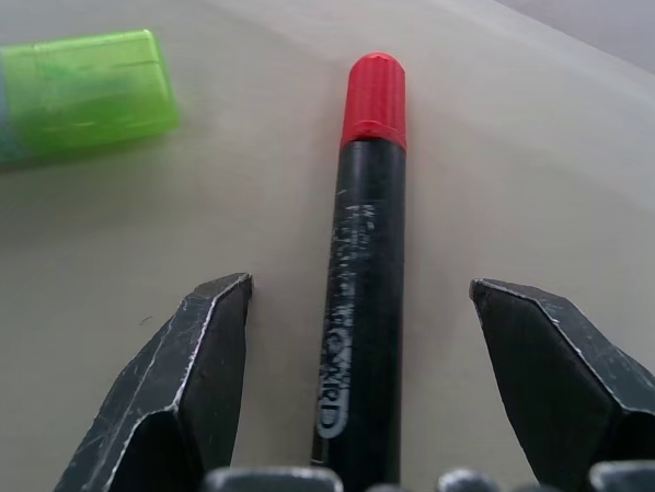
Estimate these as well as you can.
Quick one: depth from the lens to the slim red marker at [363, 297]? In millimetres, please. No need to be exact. 90 millimeters
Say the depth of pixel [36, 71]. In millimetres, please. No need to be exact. 100 millimeters
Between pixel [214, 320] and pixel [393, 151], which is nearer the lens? Pixel [214, 320]
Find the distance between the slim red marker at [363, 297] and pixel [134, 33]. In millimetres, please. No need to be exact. 88 millimeters
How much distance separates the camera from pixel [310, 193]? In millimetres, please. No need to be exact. 120 millimeters
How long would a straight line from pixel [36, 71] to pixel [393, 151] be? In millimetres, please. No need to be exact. 88 millimeters
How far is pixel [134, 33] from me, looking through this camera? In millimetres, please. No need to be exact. 108 millimeters
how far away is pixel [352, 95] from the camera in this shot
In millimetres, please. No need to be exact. 124 millimeters
